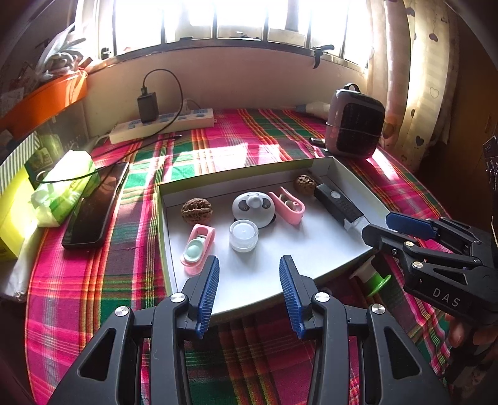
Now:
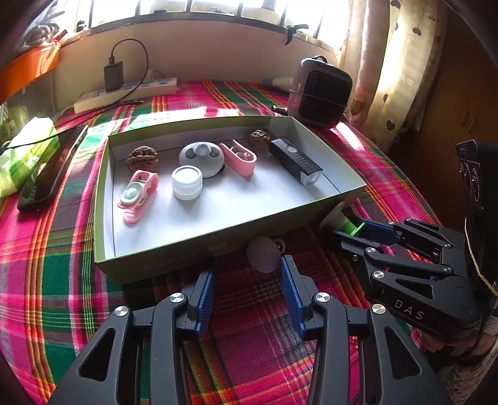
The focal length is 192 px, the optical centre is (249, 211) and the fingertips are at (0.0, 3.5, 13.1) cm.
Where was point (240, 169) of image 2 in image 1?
[290, 219]
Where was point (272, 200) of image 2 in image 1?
[321, 249]
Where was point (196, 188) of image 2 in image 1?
[253, 242]
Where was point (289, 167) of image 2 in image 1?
[333, 212]
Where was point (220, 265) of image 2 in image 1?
[276, 312]
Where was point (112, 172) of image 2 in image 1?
[166, 221]
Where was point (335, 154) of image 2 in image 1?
[375, 197]
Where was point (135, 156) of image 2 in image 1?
[191, 210]
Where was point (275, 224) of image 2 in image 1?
[325, 277]
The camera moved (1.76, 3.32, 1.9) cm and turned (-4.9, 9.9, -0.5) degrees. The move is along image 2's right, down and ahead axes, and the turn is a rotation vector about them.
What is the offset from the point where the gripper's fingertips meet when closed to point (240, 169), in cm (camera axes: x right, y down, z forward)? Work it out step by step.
Match in image 1: (290, 219)
Lens distortion: small
Without the rotation = (290, 219) rotated by (4.9, -9.9, 0.5) degrees = (256, 203)
Shift in y = 203 - 169 = 34 px
Pixels from centre = 203 - 211 = -8 px
Depth = (focal length * move down - pixels from centre * move ahead) / shift = (192 * 3.32 - (-8) * 1.9) / 34 = (637.44 - (-15.2)) / 34 = 652.64 / 34 = 19.2 cm
Right of the camera = (x - centre x) * depth / focal length = (240 - 249) * 19.2 / 192 = -0.9 cm
Down from the camera = (y - centre y) * depth / focal length = (169 - 211) * 19.2 / 192 = -4.2 cm
From the fingertips = (right, down, depth) - fingertips = (-0.9, -4.2, 19.2) - (0.0, 3.5, 13.1) = (-0.9, -7.7, 6.1) cm
Between the fingers? no
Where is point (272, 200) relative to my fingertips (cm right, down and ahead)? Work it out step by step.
Match in image 1: (321, 249)
Lens distortion: too large to triangulate
Estimated depth ≈ 18.3 cm
Right of the camera = (x - centre x) * depth / focal length = (272 - 249) * 18.3 / 192 = 2.2 cm
Down from the camera = (y - centre y) * depth / focal length = (200 - 211) * 18.3 / 192 = -1.0 cm
From the fingertips = (right, down, depth) - fingertips = (2.2, -1.0, 18.3) - (0.0, 3.5, 13.1) = (2.2, -4.5, 5.2) cm
Between the fingers? no
